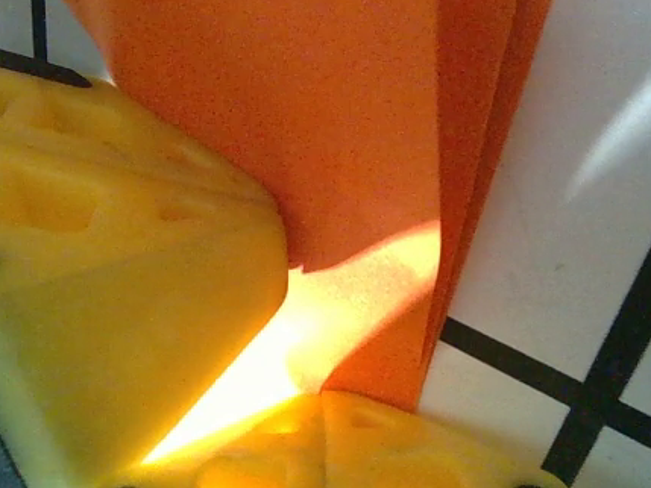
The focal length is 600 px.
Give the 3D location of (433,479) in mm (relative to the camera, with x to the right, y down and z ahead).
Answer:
(13, 28, 73)

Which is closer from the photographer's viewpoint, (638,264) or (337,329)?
(638,264)

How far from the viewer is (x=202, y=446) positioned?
74mm

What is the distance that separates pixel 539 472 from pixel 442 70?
46 mm

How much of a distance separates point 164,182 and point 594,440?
59mm

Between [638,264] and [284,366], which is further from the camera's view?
[284,366]

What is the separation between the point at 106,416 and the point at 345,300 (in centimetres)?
3.3

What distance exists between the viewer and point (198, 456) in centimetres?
7.2

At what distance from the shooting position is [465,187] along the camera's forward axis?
67 millimetres

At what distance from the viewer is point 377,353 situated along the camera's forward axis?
0.083 meters

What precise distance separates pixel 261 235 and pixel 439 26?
32 millimetres

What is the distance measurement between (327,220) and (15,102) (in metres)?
0.042

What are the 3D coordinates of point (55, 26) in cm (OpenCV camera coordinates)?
(-4.6, -3.7, 9.7)

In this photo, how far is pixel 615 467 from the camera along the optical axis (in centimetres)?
7.3

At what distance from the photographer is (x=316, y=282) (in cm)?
8.2

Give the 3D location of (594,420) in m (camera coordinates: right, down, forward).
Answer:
(0.031, 0.021, 0.072)

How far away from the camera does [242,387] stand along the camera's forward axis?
0.105m

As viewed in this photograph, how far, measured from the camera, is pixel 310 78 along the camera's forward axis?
0.228 ft

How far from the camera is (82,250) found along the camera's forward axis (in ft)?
0.185

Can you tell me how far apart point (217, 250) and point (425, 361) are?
32mm

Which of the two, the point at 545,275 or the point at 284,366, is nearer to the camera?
the point at 545,275
